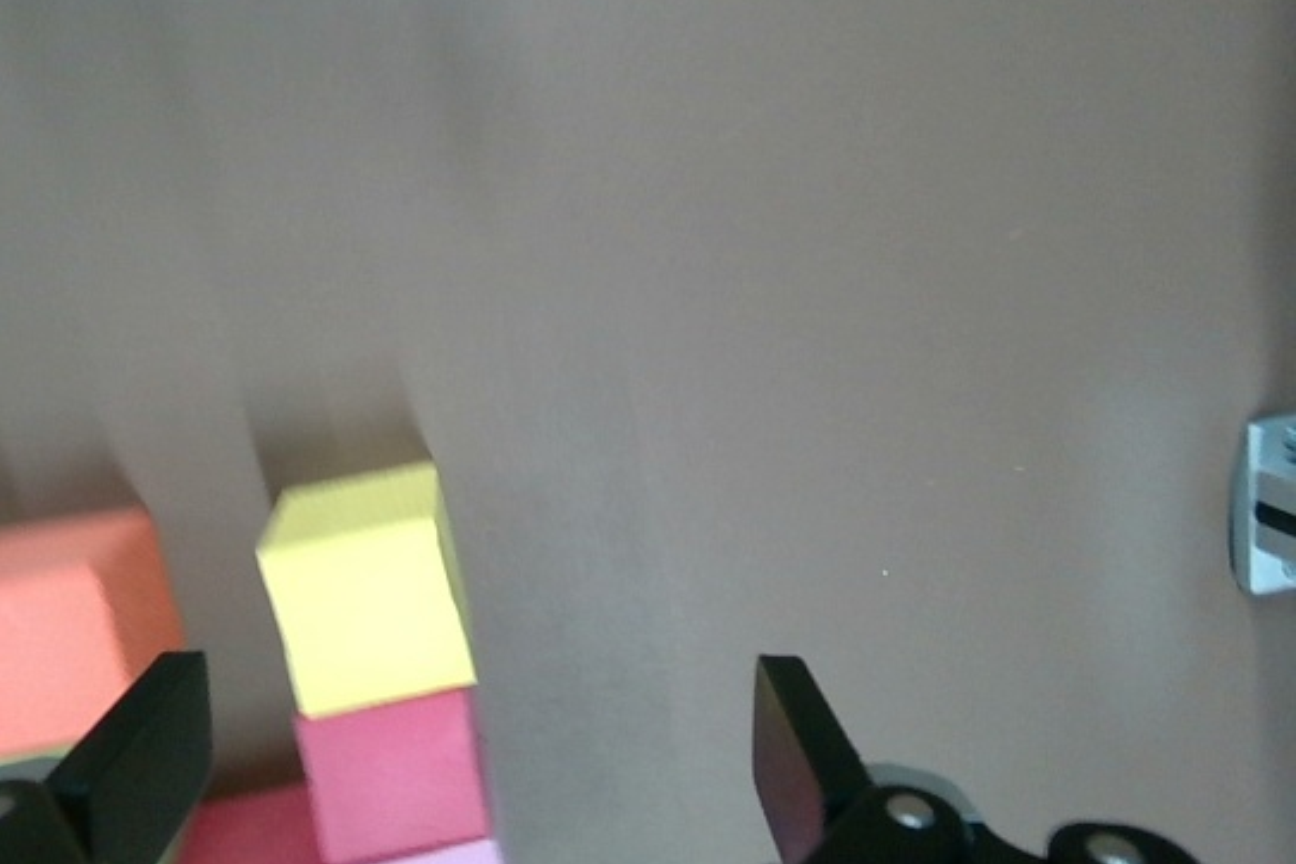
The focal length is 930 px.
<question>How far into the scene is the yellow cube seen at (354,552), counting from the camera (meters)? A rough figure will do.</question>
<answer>0.30 meters</answer>
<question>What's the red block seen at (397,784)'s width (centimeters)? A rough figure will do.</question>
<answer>6 centimeters</answer>
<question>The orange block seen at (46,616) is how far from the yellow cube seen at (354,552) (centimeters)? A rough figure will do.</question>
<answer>10 centimeters</answer>
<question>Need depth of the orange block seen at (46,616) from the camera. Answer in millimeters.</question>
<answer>301 millimeters</answer>
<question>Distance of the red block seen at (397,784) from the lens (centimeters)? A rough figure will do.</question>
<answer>31 centimeters</answer>
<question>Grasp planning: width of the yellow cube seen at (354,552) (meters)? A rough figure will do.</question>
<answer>0.06 meters</answer>
